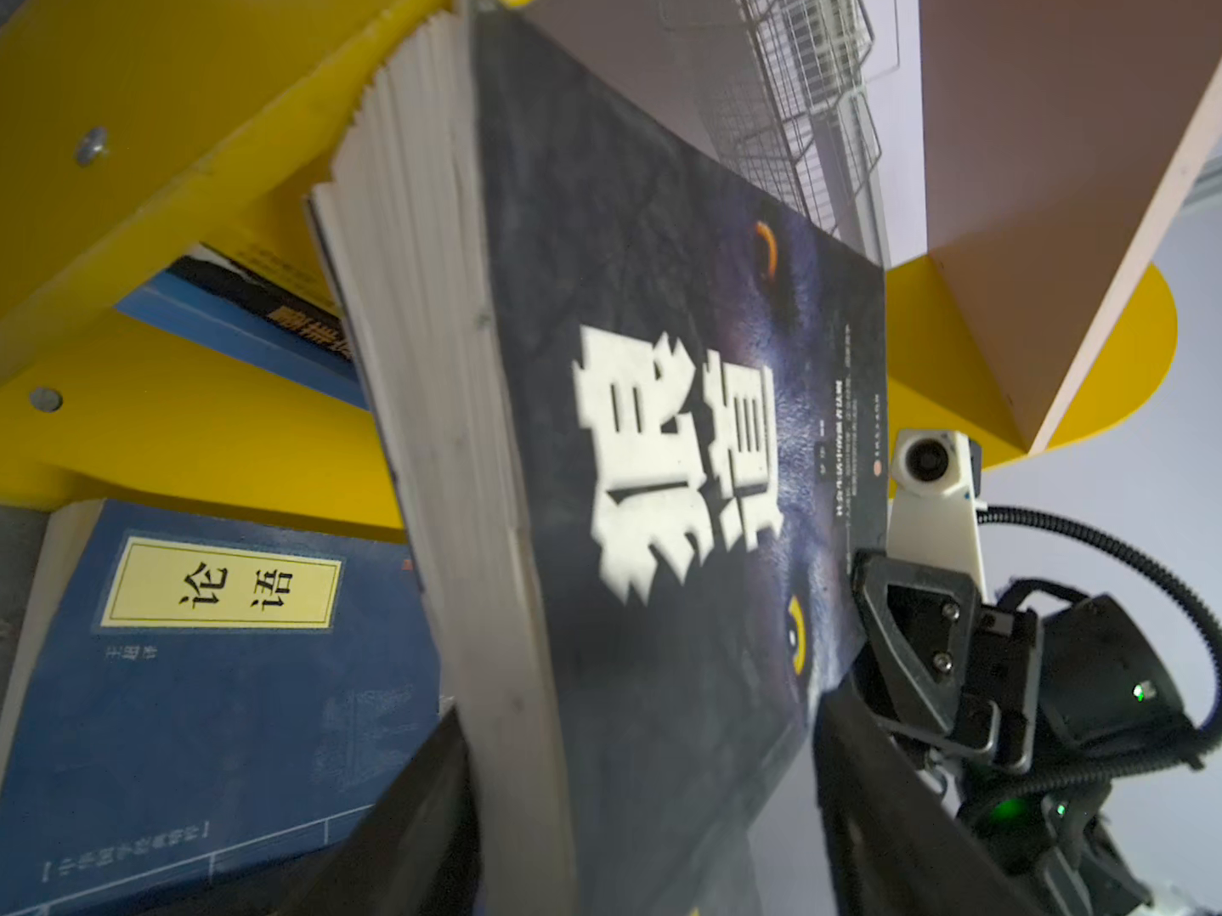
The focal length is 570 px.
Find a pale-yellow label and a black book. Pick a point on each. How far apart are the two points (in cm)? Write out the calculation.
Pale-yellow label: pixel (189, 585), depth: about 23.4 cm
Black book: pixel (619, 334), depth: about 9.5 cm
Difference in the image plane: about 19.8 cm
Depth difference = 23.4 - 9.5 = 13.9 cm
Distance = sqrt(difference in the image plane^2 + depth difference^2) = sqrt(19.8^2 + 13.9^2) = 24.2 cm
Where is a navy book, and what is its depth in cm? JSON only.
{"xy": [223, 692], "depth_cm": 23.7}
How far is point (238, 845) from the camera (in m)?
0.23
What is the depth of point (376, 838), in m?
0.07
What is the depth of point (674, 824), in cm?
9.6
